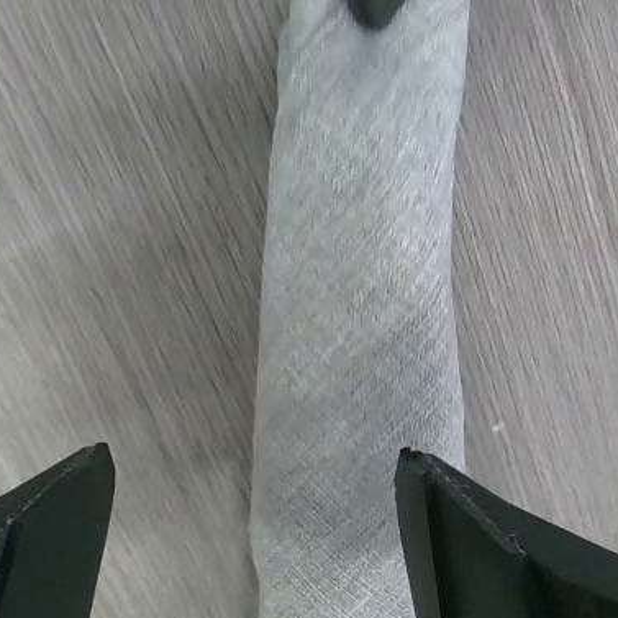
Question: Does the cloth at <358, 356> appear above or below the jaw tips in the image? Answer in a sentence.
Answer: The cloth at <358, 356> appears above the jaw tips in the image.

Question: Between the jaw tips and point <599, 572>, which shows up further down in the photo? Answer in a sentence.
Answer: In the photo, point <599, 572> appears further down.

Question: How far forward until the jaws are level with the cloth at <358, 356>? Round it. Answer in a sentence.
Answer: The forward distance from the fingertips along the gripper's axis to the cloth at <358, 356> is 3 centimeters.

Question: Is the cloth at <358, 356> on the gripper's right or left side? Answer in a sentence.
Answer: From the hand's current position, the cloth at <358, 356> is to the right.

